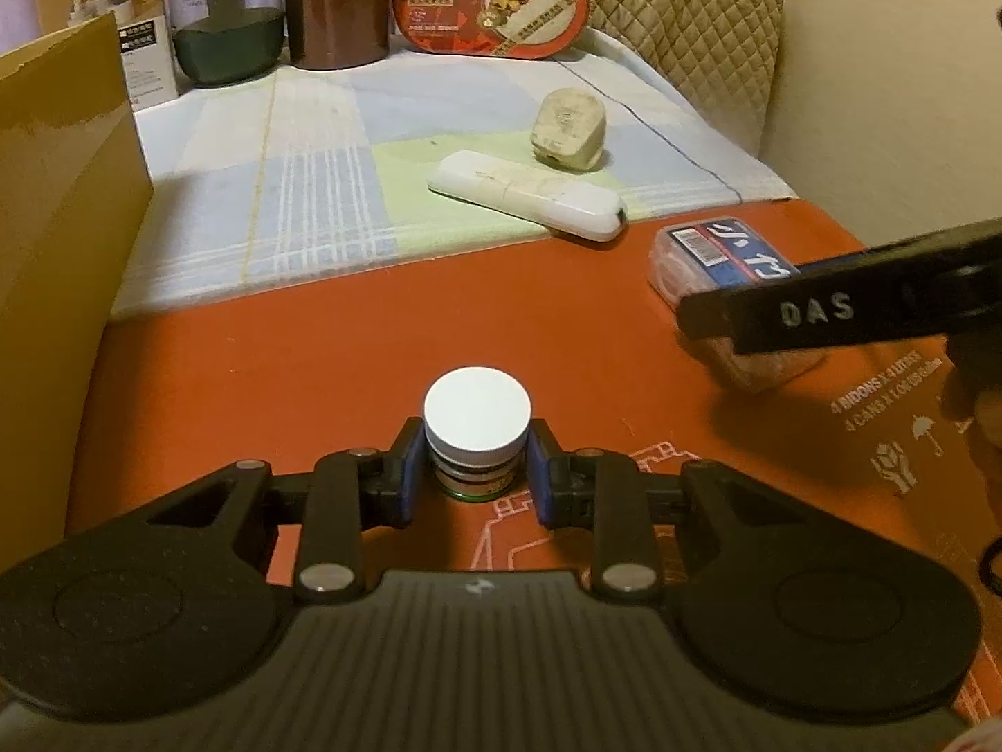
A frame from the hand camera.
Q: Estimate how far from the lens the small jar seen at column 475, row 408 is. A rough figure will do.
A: roughly 14 centimetres
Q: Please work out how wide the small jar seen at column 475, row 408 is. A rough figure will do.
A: roughly 3 centimetres
